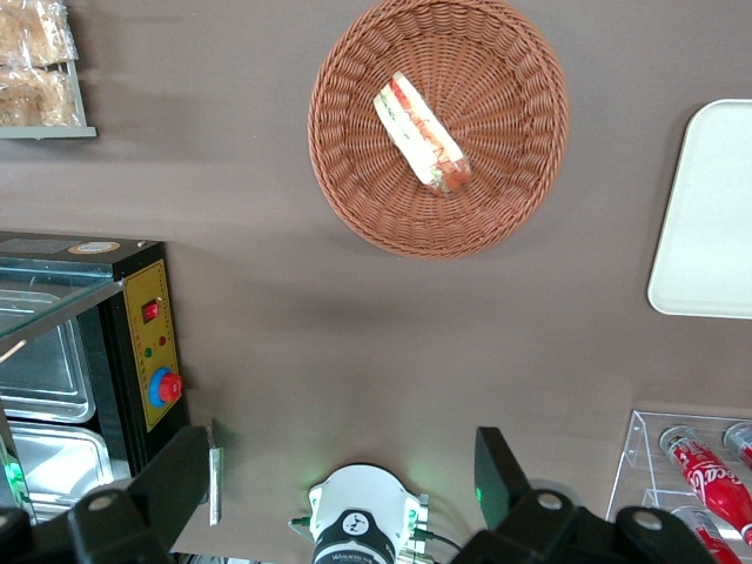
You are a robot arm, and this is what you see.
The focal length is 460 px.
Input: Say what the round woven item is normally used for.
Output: Holding or carrying things
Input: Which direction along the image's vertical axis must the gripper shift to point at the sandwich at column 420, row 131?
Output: Up
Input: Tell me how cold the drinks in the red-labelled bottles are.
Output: I can't tell the temperature of the drinks from a photo.
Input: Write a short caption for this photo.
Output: Wrapped sandwich in a wicker basket
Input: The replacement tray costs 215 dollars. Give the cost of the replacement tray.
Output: The replacement tray costs 215 dollars.
